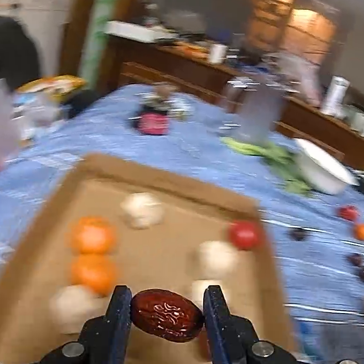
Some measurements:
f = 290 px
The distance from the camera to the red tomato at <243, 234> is 292 mm.
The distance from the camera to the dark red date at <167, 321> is 108 mm.
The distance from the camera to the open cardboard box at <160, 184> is 317 mm.
